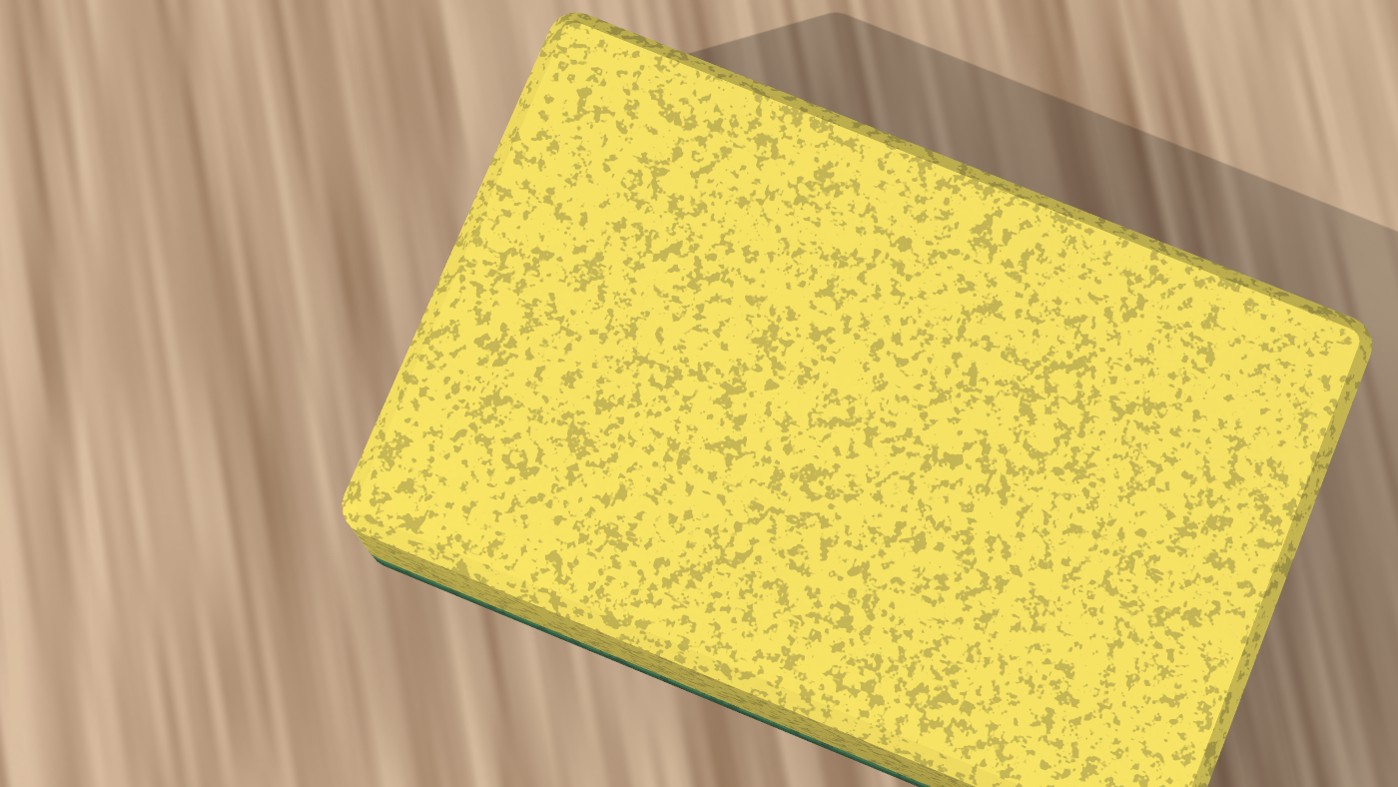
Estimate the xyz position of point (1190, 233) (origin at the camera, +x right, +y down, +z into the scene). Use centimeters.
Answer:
(6.6, -2.2, 40.6)

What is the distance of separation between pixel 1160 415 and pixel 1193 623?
0.084 feet

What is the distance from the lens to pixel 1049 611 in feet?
1.191

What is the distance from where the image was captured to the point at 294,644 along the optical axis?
0.395 metres

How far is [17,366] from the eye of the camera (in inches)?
15.84

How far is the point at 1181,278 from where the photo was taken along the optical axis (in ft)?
1.218

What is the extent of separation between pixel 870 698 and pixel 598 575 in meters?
0.036

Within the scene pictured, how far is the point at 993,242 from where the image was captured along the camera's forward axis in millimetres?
372

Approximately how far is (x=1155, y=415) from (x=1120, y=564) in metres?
0.019

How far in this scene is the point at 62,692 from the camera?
15.50 inches

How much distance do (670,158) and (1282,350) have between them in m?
0.079

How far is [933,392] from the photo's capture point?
0.368m

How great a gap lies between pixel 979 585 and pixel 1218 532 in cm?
3.0

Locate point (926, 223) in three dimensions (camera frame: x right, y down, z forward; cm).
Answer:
(2.8, -2.1, 37.3)

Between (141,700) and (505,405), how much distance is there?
6.8 cm

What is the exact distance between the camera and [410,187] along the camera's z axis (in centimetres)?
40.7

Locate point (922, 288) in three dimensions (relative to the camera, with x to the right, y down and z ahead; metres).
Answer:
(0.028, -0.013, 0.371)

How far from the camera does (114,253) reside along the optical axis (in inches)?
15.96
